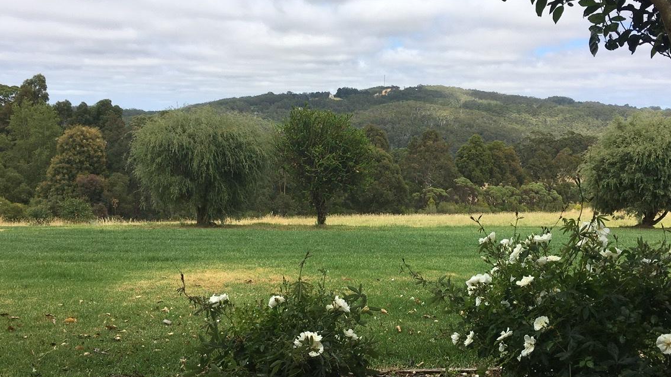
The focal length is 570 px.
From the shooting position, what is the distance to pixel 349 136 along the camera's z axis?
29293 mm

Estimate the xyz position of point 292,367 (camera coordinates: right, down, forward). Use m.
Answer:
(-0.20, 0.84, 2.69)

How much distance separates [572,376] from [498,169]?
5790 cm

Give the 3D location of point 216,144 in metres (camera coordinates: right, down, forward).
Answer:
(-5.61, -2.08, 27.00)

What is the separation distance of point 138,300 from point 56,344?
248 centimetres

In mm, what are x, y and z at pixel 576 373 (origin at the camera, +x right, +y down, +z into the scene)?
(1124, 861, 2637)

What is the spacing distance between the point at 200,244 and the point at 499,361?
48.5 feet

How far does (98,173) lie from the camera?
48.2 m

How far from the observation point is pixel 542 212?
41.7 metres

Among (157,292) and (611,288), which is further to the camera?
(157,292)

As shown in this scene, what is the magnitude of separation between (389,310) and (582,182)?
27634 mm

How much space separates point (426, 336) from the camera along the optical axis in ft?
17.9

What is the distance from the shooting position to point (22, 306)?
7.27 meters

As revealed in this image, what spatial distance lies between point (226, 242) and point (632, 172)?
64.7ft

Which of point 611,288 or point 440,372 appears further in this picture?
point 440,372

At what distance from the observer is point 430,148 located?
58010 mm

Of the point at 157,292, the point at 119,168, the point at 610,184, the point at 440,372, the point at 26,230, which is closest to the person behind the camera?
the point at 440,372

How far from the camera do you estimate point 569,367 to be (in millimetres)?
2571

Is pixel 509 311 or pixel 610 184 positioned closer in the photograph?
pixel 509 311

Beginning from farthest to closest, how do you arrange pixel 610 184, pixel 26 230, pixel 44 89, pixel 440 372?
1. pixel 44 89
2. pixel 610 184
3. pixel 26 230
4. pixel 440 372

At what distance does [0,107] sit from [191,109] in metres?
42.2

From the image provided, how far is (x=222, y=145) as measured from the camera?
27028 millimetres

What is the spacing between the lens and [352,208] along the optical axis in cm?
5002
